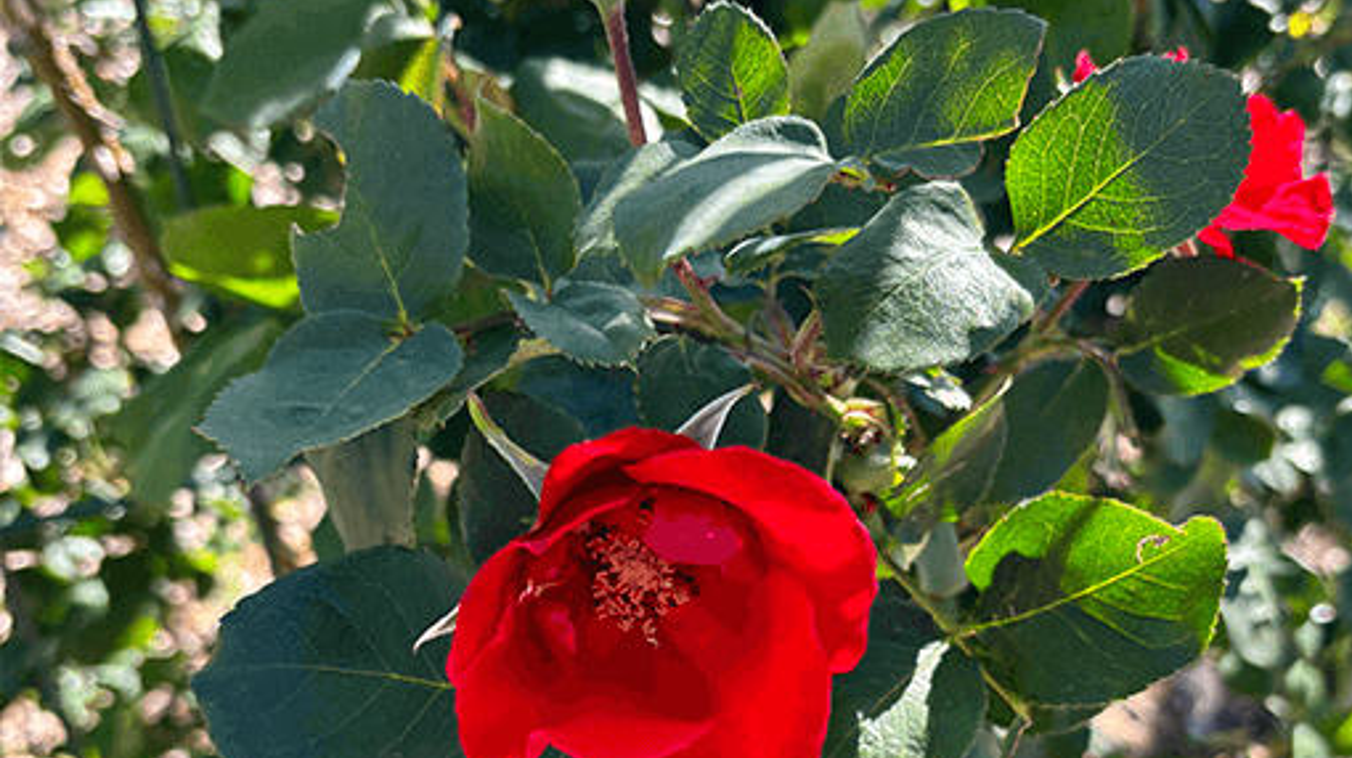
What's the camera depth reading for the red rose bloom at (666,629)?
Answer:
375 millimetres.
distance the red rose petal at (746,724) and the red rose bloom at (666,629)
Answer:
22 millimetres.
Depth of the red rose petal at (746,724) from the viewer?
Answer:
365 millimetres.
